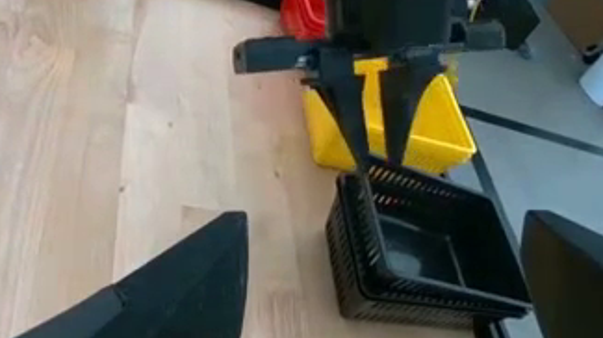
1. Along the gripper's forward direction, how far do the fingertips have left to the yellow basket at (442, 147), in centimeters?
about 41.1 cm
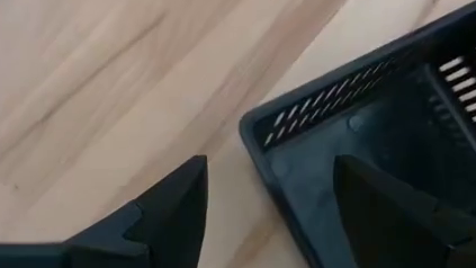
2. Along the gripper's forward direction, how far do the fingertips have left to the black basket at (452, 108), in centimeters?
about 10.0 cm
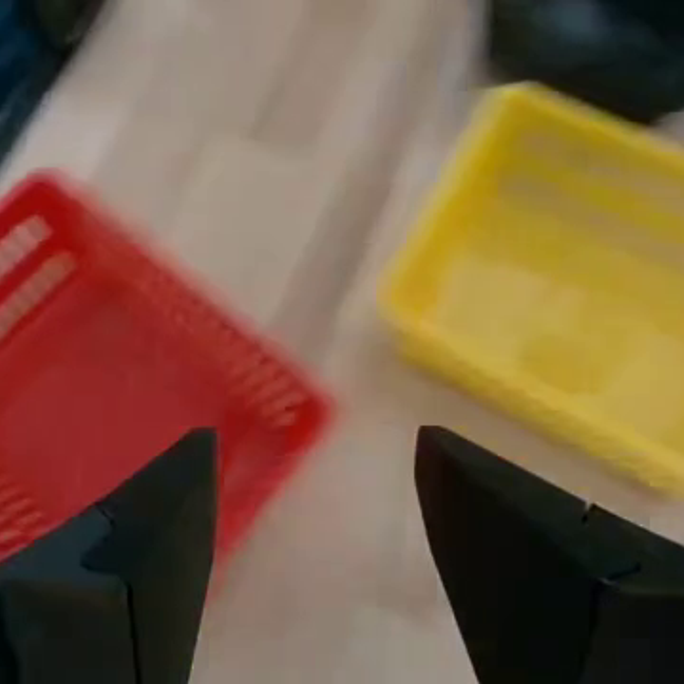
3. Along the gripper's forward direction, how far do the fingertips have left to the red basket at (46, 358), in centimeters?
about 15.3 cm
